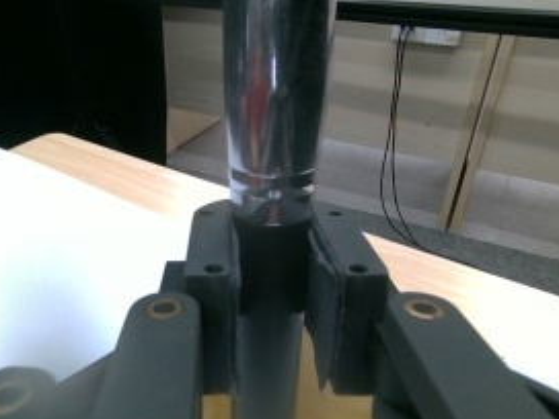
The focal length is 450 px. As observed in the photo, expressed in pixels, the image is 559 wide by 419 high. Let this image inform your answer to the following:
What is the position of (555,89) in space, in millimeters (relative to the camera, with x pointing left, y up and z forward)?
(-681, 299, 1192)

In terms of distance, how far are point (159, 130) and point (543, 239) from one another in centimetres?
122.8

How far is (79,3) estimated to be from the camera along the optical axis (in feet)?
4.024

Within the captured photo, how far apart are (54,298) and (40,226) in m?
0.102

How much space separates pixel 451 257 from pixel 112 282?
1.307 meters

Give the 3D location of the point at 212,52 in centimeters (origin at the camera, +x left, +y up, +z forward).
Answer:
(23.9, 55.9, 157.0)

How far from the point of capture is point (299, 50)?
78mm

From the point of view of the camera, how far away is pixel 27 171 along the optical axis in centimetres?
46.6

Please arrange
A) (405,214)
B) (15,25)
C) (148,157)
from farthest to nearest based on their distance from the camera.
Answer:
(405,214)
(148,157)
(15,25)

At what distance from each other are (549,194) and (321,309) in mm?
1493

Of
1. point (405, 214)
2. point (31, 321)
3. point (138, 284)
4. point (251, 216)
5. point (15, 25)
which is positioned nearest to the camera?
point (251, 216)

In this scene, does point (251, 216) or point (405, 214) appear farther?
point (405, 214)

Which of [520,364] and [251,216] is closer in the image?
[251,216]

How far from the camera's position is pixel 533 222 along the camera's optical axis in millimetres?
1440

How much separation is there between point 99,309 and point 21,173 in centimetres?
24.8

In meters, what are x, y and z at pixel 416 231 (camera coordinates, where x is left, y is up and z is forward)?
(-0.453, -0.073, 1.566)

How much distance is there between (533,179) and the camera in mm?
1334

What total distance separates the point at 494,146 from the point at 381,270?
4.578 ft

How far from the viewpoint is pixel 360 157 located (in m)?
1.528

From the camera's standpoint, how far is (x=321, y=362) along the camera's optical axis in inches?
3.42

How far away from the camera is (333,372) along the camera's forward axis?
0.268 feet

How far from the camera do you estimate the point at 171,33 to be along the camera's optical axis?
1605 mm

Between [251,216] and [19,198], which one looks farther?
[19,198]
